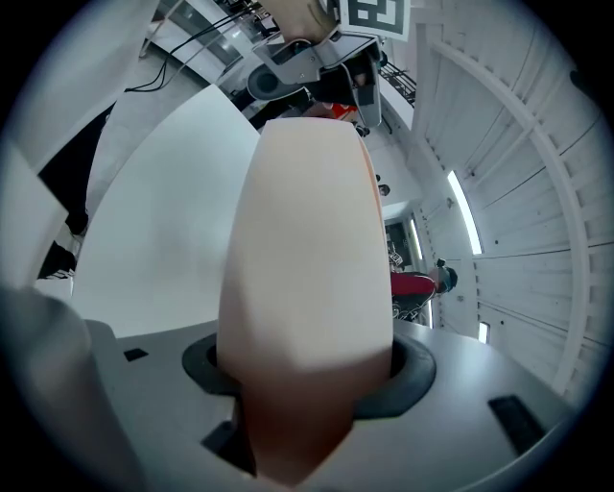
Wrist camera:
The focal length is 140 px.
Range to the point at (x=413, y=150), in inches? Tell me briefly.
Along the camera's viewing axis, the point at (x=413, y=150) is 104.7 in out.
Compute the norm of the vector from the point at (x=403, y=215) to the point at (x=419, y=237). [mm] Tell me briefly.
The straight-line distance between the point at (x=403, y=215) and the point at (x=419, y=237) is 992 mm.
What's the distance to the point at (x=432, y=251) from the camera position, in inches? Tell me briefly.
The range from the camera to the point at (x=432, y=251) is 135.4 in.
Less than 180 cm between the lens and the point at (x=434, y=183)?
no
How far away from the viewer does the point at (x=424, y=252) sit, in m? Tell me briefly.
The point at (x=424, y=252) sits 3.689 m from the camera.
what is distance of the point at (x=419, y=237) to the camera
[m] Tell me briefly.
The point at (x=419, y=237) is at a depth of 3.822 m.
